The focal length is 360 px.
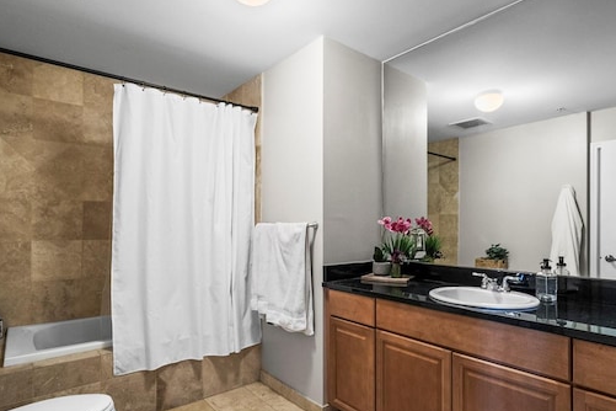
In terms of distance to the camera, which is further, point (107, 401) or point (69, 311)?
point (69, 311)

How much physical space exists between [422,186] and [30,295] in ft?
8.97

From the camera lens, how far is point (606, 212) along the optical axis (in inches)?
59.4

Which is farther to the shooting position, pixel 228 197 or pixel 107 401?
pixel 228 197

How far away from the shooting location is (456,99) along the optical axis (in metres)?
2.15

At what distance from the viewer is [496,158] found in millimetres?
1932

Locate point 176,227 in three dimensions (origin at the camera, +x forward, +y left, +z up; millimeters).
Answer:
(2296, 804, -136)

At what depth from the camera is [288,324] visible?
2.20 meters

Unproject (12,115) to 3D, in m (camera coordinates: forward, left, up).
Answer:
(2.58, 1.95, 0.60)

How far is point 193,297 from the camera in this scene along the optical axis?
2331 mm

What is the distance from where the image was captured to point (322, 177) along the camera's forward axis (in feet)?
7.17

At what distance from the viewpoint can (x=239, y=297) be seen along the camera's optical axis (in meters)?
2.50

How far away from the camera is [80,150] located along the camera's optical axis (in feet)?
9.28

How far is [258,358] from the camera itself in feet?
8.88

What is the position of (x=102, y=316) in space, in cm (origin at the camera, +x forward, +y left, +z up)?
(257, 140, -77)

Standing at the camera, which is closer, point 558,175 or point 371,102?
point 558,175

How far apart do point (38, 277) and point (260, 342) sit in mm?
1587

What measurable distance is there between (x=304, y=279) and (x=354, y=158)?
83cm

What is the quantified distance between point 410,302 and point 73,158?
2.59m

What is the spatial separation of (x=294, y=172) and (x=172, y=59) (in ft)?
3.87

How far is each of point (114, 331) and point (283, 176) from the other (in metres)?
1.36

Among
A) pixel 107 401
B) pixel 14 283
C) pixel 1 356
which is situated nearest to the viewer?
pixel 107 401

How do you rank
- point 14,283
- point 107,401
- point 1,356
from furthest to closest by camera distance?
point 14,283 → point 1,356 → point 107,401
